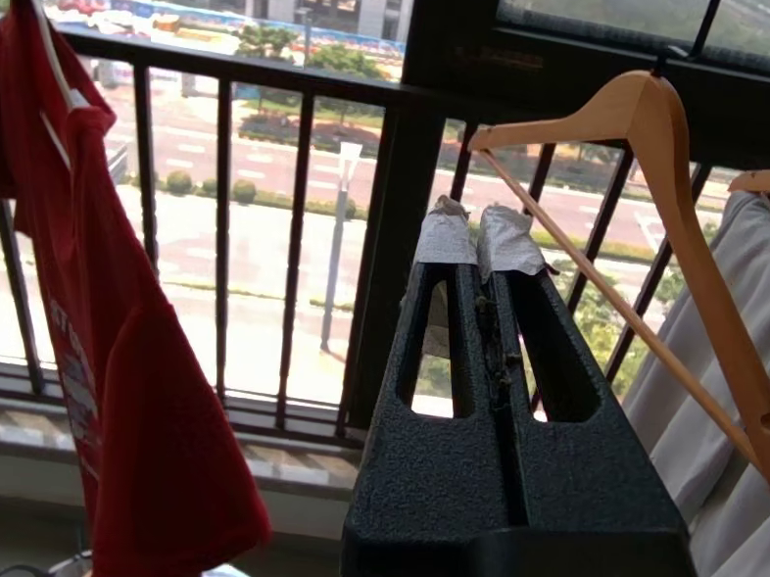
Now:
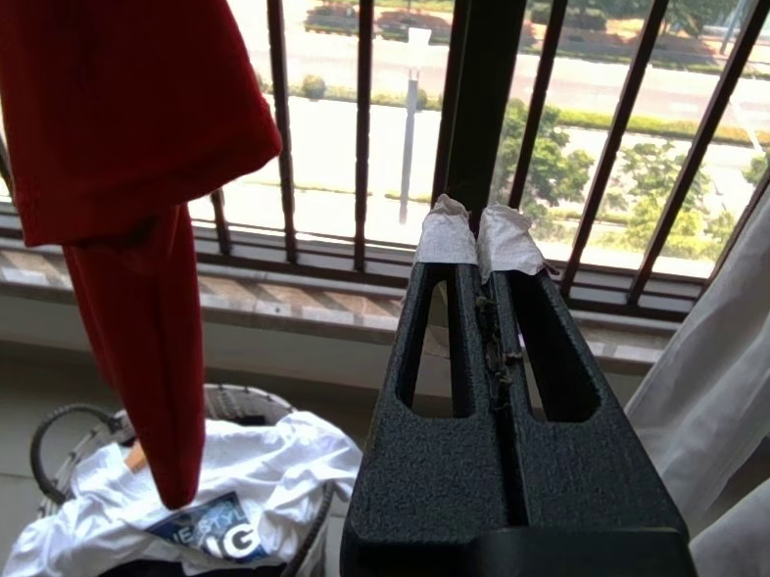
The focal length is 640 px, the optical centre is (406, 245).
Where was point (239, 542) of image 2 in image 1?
out of view
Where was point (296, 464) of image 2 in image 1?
out of view
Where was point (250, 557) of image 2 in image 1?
out of view
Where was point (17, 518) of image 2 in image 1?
out of view
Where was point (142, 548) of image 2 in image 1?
out of view
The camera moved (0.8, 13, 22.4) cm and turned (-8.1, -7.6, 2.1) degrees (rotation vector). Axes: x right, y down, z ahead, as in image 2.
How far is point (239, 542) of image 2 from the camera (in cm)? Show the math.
In image 1: out of view, so can't triangulate
Depth ≈ 71.0 cm
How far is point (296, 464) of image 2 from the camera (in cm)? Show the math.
In image 1: out of view, so can't triangulate
Depth ≈ 76.3 cm
